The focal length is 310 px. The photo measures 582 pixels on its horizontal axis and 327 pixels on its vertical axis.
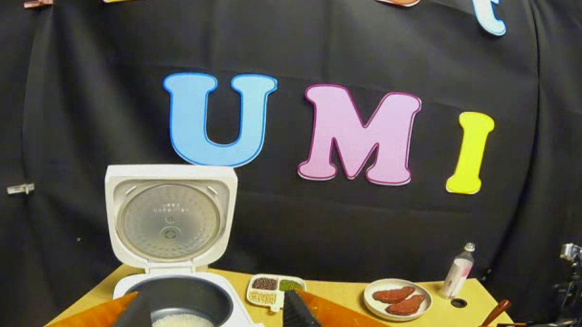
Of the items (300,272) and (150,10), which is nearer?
(150,10)

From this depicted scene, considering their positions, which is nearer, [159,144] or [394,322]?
[394,322]

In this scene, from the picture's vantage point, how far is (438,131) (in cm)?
89.1

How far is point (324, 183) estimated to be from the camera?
2.905 feet

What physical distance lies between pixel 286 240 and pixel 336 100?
0.490m

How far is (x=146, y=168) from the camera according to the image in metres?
0.471

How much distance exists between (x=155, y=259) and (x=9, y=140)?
695 mm

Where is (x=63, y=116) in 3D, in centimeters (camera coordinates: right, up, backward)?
(-72.0, 17.7, -77.4)

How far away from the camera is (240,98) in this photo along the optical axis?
83.9cm

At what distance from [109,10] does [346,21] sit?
0.742 metres

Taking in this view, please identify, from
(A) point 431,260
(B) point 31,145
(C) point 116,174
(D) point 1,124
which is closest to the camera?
(C) point 116,174

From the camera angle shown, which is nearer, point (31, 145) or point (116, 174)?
point (116, 174)

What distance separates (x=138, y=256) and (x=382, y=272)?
0.785m

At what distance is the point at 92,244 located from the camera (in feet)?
2.880

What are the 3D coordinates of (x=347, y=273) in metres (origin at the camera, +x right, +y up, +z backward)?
(0.205, -0.408, -0.948)

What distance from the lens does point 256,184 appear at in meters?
0.878

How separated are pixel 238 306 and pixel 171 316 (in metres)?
0.177

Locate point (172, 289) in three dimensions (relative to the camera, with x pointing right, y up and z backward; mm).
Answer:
(-232, -303, -555)

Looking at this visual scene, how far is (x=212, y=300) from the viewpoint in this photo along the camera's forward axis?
0.549 metres

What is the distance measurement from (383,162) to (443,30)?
54.2 centimetres

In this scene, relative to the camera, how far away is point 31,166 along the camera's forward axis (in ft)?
2.475

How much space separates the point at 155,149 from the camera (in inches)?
33.12

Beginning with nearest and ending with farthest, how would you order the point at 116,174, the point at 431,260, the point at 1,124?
the point at 116,174
the point at 1,124
the point at 431,260
